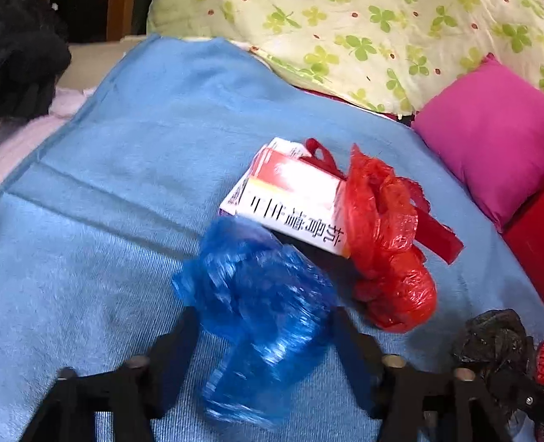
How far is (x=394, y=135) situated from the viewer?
46.1 cm

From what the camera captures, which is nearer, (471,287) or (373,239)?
(373,239)

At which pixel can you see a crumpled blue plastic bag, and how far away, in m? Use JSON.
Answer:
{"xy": [259, 306], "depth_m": 0.108}

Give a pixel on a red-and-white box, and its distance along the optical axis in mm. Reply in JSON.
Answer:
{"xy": [289, 197], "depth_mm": 150}

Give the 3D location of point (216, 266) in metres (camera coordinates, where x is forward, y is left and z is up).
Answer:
(0.120, 0.027, -0.022)

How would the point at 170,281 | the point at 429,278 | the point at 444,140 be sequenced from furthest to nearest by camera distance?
the point at 444,140, the point at 170,281, the point at 429,278

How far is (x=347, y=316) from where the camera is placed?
101mm

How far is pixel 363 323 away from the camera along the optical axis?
6.27 inches

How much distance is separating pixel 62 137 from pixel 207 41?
31.6cm

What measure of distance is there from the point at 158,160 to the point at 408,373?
0.854 feet

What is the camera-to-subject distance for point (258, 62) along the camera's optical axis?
454 mm

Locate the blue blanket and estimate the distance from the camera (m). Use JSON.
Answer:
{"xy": [97, 210], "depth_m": 0.176}

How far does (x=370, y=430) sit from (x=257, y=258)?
13.0 centimetres

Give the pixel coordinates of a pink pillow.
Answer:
(493, 139)

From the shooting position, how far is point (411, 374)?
0.204ft

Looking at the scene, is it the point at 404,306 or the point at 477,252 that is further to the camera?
the point at 477,252

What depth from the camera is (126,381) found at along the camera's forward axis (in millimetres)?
58

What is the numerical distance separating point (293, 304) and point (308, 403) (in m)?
0.072

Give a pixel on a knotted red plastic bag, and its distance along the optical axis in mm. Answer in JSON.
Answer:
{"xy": [389, 251], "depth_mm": 134}

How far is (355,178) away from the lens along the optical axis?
0.154m

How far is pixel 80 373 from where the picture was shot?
9.5 cm

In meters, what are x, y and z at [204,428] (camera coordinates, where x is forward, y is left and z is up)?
(0.096, 0.034, -0.105)

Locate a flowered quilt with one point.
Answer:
(347, 22)
